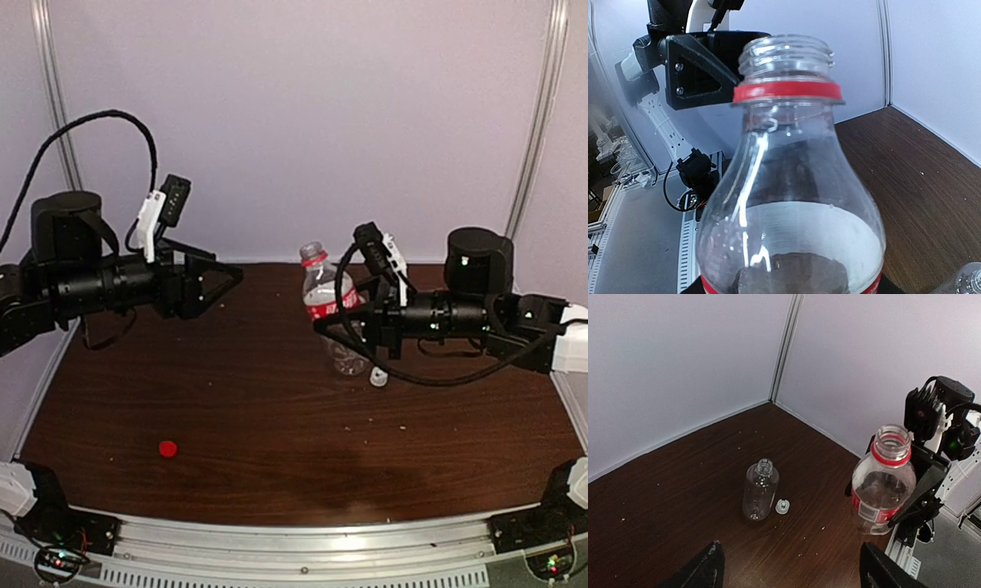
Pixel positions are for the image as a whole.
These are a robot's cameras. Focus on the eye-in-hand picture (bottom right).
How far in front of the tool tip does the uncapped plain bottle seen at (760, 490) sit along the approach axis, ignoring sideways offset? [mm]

about 265 mm

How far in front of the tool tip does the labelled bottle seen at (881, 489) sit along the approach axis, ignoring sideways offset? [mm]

about 63 mm

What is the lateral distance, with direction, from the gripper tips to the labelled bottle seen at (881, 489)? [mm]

right 72 mm

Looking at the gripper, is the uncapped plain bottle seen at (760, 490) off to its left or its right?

left

